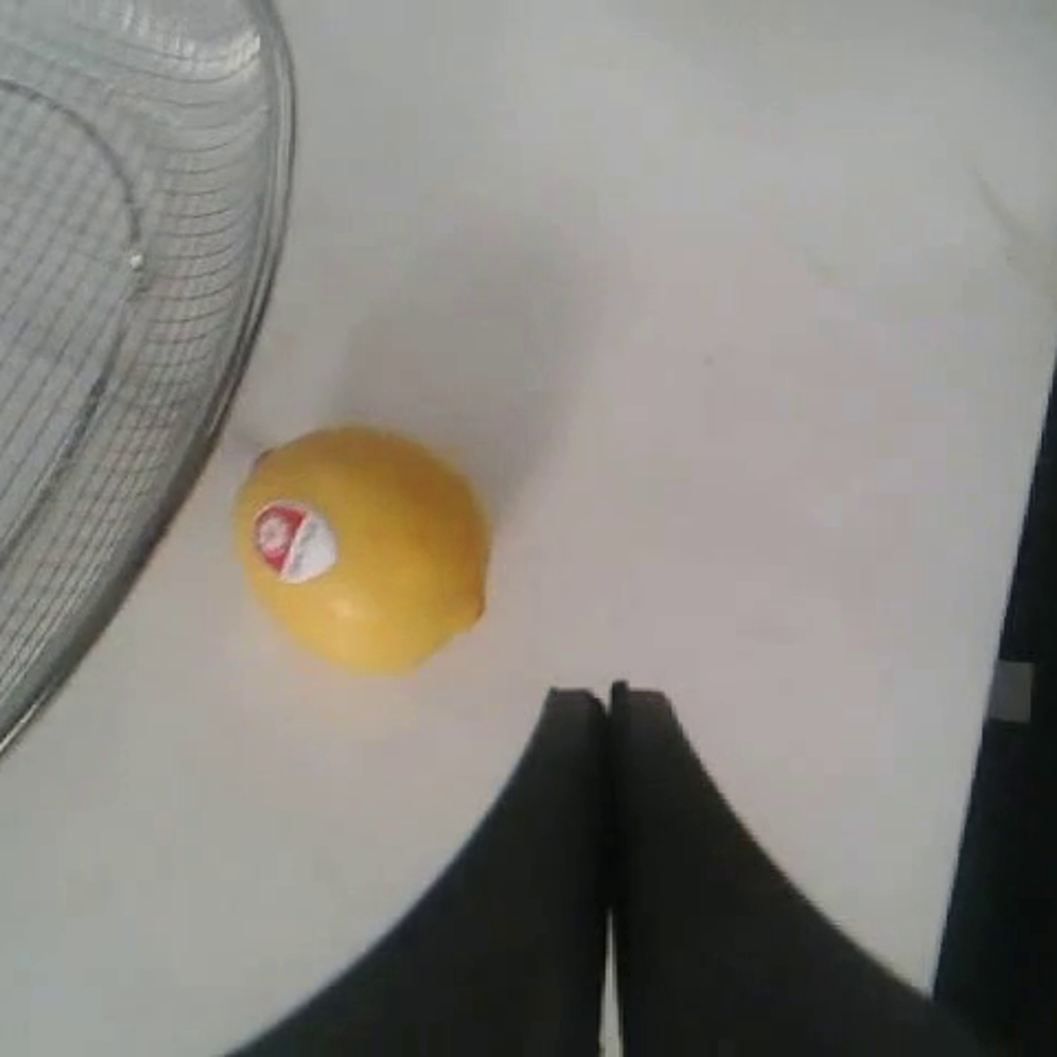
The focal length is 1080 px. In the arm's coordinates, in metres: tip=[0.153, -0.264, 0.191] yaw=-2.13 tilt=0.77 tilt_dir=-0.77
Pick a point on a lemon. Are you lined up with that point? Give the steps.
Lemon: at (364, 553)
Going straight down, the gripper lands at: (459, 859)
Offset right in the picture: about -0.030 m
Offset up in the picture: about 0.061 m
Picture right, in the arm's axes = (cos(yaw), sin(yaw)) = (cos(-2.13), sin(-2.13)) = (-0.531, -0.848)
Picture up, in the arm's axes = (-sin(yaw), cos(yaw)) = (0.848, -0.531)
Move = offset right * picture right + offset up * picture up = -0.030 * (-0.531, -0.848) + 0.061 * (0.848, -0.531) = (0.068, -0.007) m
Goal = tip + move = (0.153, -0.264) + (0.068, -0.007) = (0.221, -0.271) m
Distance to move = sqrt(0.068^2 + (-0.007)^2) = 0.068 m
Lined up (within 0.02 m)? 0.068 >= 0.02, so no
